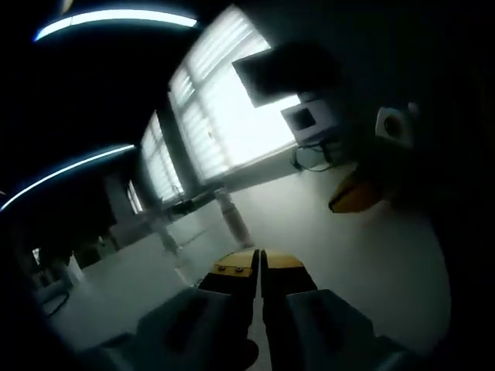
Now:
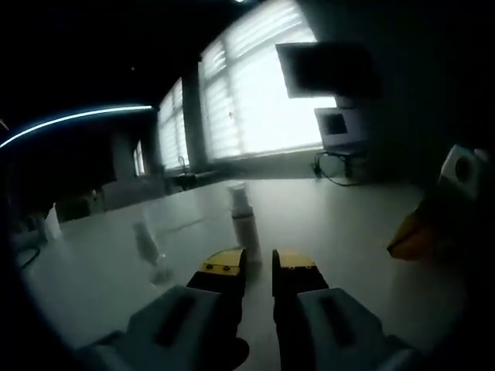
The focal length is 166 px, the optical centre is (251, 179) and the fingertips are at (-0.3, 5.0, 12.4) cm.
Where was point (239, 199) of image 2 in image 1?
[222, 199]
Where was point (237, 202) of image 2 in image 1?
[223, 204]
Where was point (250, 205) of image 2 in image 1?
[231, 202]
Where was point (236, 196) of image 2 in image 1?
[220, 198]
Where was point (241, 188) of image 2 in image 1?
[223, 192]
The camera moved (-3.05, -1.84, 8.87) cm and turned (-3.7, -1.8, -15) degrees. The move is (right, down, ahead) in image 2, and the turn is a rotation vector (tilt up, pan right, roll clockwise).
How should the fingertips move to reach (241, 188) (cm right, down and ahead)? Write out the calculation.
In image 1: (223, 192)
Lens distortion: small
Corrected for the turn = (223, 192) rotated by (3.7, 1.8, 15) degrees = (227, 174)
Parallax in x = 227 − 241 = -14 px
Pixels from centre = 227 − 251 = -24 px
Depth = (focal length × move right − pixels from centre × move ahead) ÷ parallax = (166 × (-3.05) − (-24) × 8.87) ÷ (-14) = (-506.3 − (-212.88)) ÷ (-14) = -293.42 ÷ (-14) = 21.0 cm
Right of the camera = (x − centre x) × depth ÷ focal length = (241 − 251) × 21.0 ÷ 166 = -1.3 cm
Down from the camera = (y − centre y) × depth ÷ focal length = (188 − 179) × 21.0 ÷ 166 = 1.1 cm
From the fingertips = (right, down, depth) − fingertips = (-1.3, 1.1, 21.0) − (-0.3, 5.0, 12.4) = (-1.0, -3.9, 8.6) cm
Is that point where the fingertips would close? no
